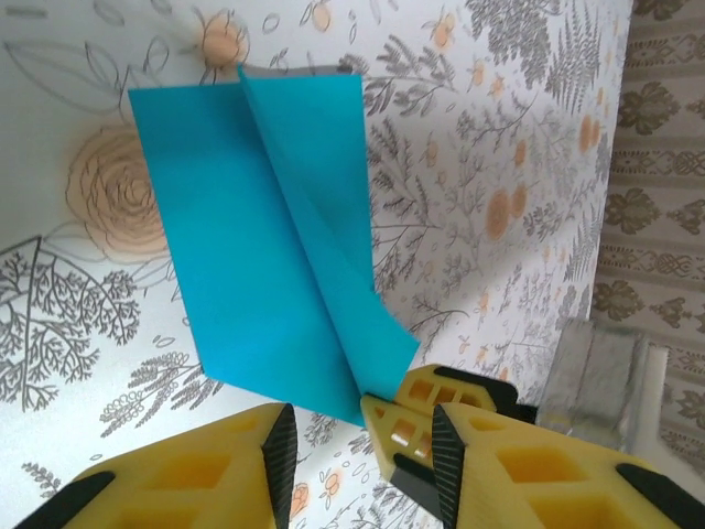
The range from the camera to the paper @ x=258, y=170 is 0.156m.
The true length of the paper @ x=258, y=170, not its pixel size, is 0.142m.
